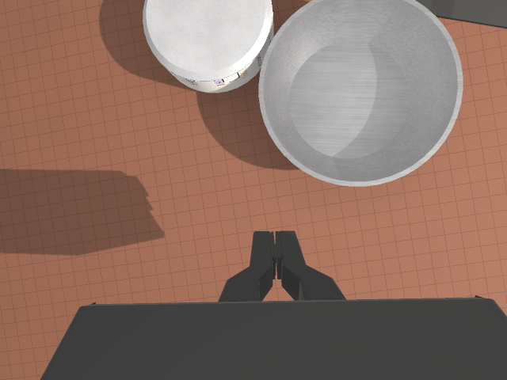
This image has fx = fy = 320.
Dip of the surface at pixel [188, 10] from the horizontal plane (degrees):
0°
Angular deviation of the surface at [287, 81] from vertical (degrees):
40°
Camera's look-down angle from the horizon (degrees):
84°
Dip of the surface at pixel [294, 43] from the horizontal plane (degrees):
59°
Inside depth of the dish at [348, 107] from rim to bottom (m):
0.03 m
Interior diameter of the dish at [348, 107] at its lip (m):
0.12 m
